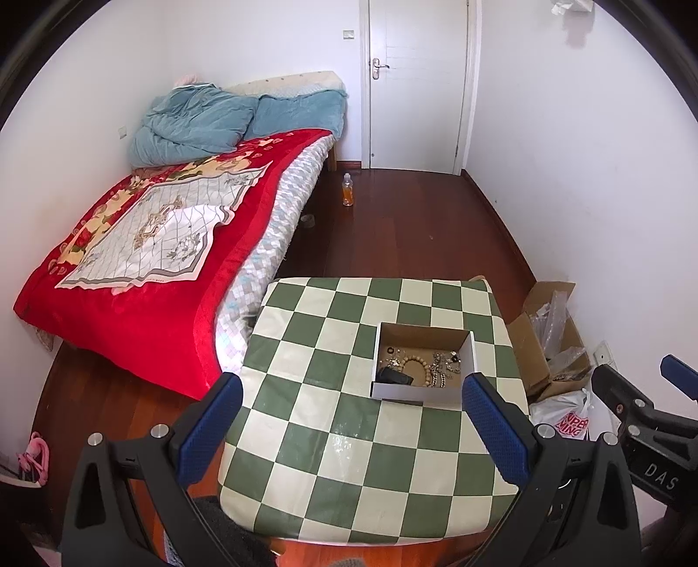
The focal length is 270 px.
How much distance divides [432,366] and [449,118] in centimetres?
224.1

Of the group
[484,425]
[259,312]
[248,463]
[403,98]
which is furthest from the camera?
[403,98]

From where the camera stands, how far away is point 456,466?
361 millimetres

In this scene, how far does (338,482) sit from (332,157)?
2.359 meters

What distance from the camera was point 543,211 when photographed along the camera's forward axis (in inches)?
41.94

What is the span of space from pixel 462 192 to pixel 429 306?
180.0 cm

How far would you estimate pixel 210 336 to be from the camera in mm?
519

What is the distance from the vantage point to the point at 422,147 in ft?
6.836

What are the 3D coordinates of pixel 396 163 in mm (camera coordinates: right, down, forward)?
(416, -1215, 2237)

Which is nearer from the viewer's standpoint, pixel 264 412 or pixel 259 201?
pixel 264 412

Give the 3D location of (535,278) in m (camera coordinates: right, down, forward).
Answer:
(0.980, -0.088, 1.184)

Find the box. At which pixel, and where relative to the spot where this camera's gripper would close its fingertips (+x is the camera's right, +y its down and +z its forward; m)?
[422, 395], offset (0.122, 0.136, 0.293)

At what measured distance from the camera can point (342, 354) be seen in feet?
1.717

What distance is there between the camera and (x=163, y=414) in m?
0.805

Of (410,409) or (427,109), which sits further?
(427,109)

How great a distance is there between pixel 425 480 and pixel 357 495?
0.373ft

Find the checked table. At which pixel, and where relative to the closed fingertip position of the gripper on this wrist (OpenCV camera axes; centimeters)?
[349, 436], offset (-0.2, 20.6, 28.0)

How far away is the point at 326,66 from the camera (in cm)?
156.4

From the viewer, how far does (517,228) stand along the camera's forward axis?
1.362 metres
